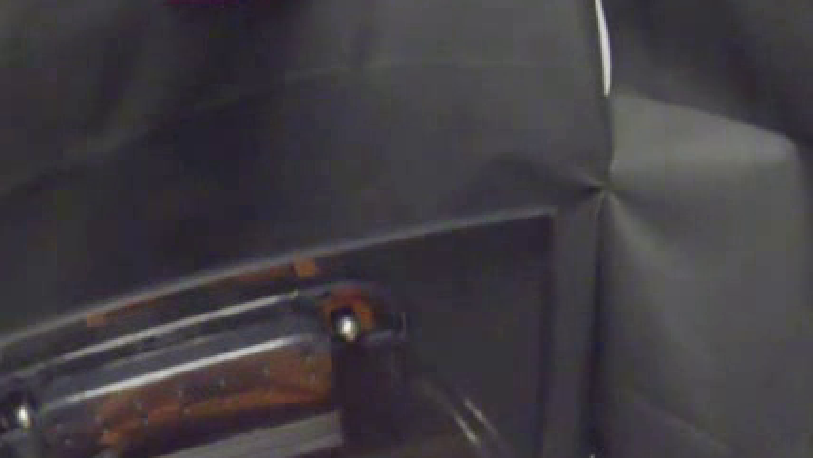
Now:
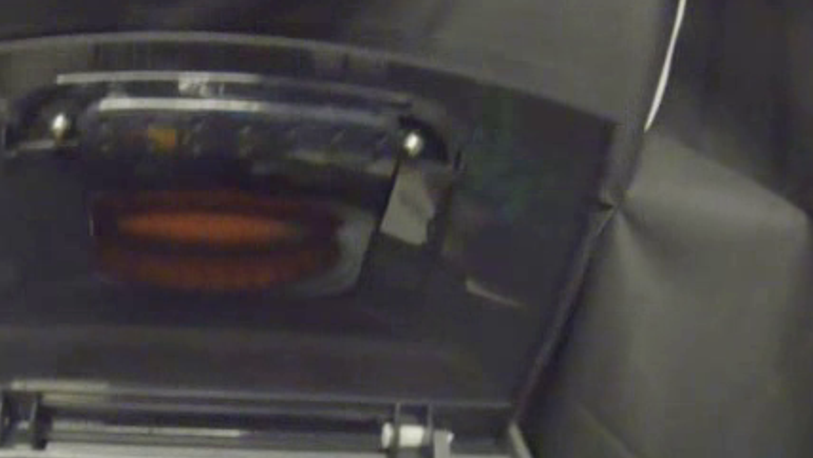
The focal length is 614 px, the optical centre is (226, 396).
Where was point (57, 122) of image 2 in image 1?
[22, 414]
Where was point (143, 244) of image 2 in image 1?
out of view
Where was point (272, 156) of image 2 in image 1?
[217, 387]
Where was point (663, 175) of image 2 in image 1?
[639, 139]
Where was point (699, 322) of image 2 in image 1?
[721, 285]
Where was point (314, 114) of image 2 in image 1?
[236, 342]
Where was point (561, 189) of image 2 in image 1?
[510, 302]
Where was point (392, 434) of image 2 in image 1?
out of view
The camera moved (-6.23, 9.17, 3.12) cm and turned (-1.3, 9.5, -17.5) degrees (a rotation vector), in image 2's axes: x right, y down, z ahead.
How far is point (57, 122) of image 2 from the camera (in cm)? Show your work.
Match in image 1: (22, 414)
Lens distortion: too large to triangulate
Depth by eye ≈ 21.5 cm
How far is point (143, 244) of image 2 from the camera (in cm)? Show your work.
Match in image 1: out of view, so can't triangulate
Depth by eye ≈ 25.9 cm
